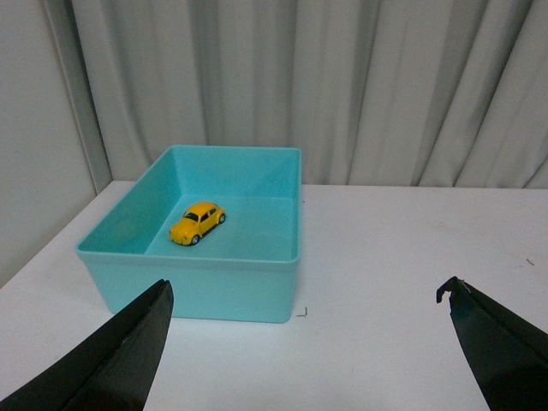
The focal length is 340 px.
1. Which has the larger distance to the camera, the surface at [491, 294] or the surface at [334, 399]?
The surface at [491, 294] sits farther back.
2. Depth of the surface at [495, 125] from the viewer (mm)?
Approximately 605 millimetres.
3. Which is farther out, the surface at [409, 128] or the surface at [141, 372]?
The surface at [409, 128] is further away.
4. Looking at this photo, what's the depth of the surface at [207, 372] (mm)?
348 millimetres or so.
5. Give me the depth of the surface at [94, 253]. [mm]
Depth: 346 millimetres.
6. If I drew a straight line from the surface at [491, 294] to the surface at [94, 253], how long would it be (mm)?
It's about 491 millimetres.
